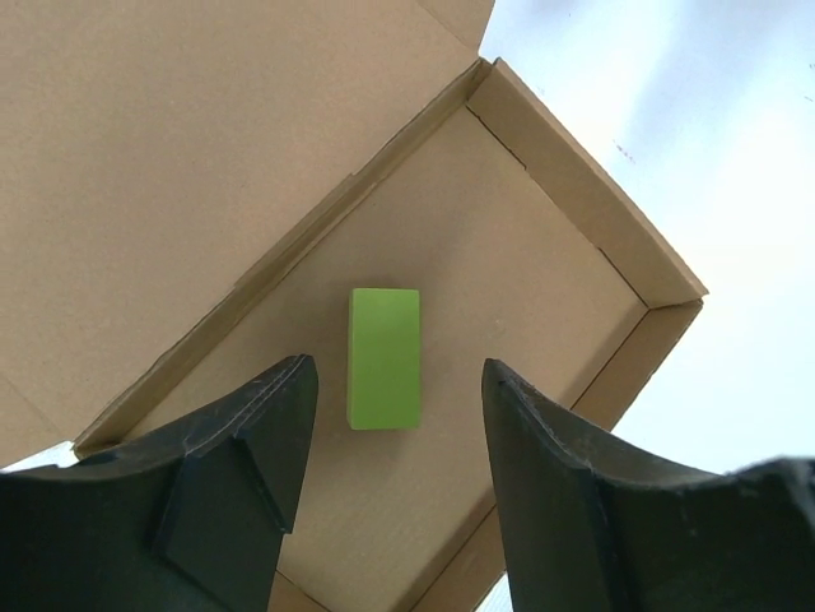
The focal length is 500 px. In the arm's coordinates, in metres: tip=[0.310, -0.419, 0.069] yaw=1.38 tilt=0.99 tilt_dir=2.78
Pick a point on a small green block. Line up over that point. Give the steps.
Small green block: at (383, 332)
Where the gripper would land: (381, 362)
Error right in the picture ~ 0.001 m
Error up in the picture ~ 0.010 m
Picture right, in the arm's axes = (cos(yaw), sin(yaw)) = (cos(1.38), sin(1.38)) = (0.190, 0.982)
Picture up, in the arm's axes = (-sin(yaw), cos(yaw)) = (-0.982, 0.190)
Move = error right * picture right + error up * picture up = 0.001 * (0.190, 0.982) + 0.010 * (-0.982, 0.190) = (-0.010, 0.003) m
New position = tip + move = (0.310, -0.419) + (-0.010, 0.003) = (0.300, -0.416) m
Distance to move = sqrt((-0.010)**2 + 0.003**2) = 0.010 m
Lined up before the move (within 0.02 m)? 0.010 < 0.02, so yes
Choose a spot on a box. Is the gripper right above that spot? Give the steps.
Box: at (227, 165)
Where the gripper would land: (381, 362)
Error right in the picture ~ -0.054 m
Error up in the picture ~ 0.066 m
Picture right, in the arm's axes = (cos(yaw), sin(yaw)) = (cos(1.38), sin(1.38)) = (0.190, 0.982)
Picture up, in the arm's axes = (-sin(yaw), cos(yaw)) = (-0.982, 0.190)
Move = error right * picture right + error up * picture up = -0.054 * (0.190, 0.982) + 0.066 * (-0.982, 0.190) = (-0.075, -0.040) m
New position = tip + move = (0.310, -0.419) + (-0.075, -0.040) = (0.235, -0.459) m
Distance to move = sqrt((-0.075)**2 + (-0.040)**2) = 0.085 m
Lined up (within 0.02 m)? 0.085 >= 0.02, so no
